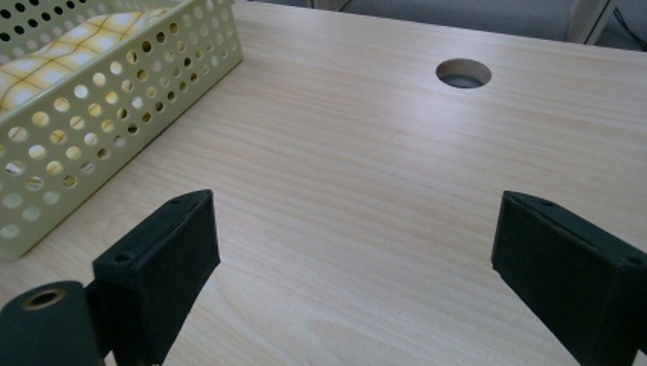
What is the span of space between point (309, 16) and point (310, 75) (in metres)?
0.132

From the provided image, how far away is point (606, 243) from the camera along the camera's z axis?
6.6 centimetres

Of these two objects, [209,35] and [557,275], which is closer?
[557,275]

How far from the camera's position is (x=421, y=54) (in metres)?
0.339

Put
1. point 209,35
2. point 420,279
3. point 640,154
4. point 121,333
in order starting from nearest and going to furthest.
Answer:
point 121,333 < point 420,279 < point 640,154 < point 209,35

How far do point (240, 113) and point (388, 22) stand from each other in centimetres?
21.5

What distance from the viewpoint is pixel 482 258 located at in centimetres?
19.7

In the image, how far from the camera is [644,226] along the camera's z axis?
20.1 cm

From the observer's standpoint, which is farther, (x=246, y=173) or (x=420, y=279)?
(x=246, y=173)

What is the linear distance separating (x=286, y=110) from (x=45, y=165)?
17.9 cm

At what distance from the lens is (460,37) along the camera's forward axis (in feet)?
1.160

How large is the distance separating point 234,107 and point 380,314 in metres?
0.223

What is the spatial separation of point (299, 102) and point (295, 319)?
0.630 ft

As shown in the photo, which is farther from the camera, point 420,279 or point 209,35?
point 209,35

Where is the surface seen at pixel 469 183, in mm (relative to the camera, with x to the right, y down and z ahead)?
(102, 1, 232)

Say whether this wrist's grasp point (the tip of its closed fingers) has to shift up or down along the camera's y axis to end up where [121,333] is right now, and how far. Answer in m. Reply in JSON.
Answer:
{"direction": "down", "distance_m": 0.022}

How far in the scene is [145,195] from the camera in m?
0.250

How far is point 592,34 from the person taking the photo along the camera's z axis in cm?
128.1

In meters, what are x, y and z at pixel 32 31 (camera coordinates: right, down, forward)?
(-0.303, -0.158, 0.345)

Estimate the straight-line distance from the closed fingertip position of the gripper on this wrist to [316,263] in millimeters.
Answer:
102

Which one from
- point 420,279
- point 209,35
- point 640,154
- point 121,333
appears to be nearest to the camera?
point 121,333

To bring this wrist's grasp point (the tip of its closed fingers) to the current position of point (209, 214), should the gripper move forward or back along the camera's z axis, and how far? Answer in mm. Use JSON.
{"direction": "back", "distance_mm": 23}

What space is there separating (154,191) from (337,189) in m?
0.140

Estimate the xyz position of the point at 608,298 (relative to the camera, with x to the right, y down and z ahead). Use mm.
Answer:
(53, 22, 62)

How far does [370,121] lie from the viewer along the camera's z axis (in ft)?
0.923

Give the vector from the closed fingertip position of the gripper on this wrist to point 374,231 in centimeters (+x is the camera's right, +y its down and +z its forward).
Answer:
(2.5, 2.5, 10.2)

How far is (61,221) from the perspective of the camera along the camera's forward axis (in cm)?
24.2
